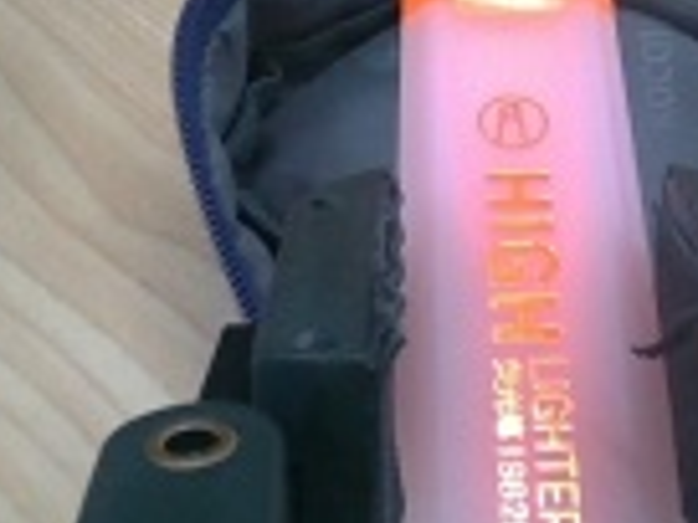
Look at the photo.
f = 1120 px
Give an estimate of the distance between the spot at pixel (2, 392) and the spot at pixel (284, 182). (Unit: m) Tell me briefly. That's roughly 0.061 m.
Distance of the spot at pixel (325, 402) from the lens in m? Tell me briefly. The depth is 0.074 m.
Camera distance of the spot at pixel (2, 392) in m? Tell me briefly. It's 0.201 m away.
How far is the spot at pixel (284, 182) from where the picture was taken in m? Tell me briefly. Estimated at 0.200 m.
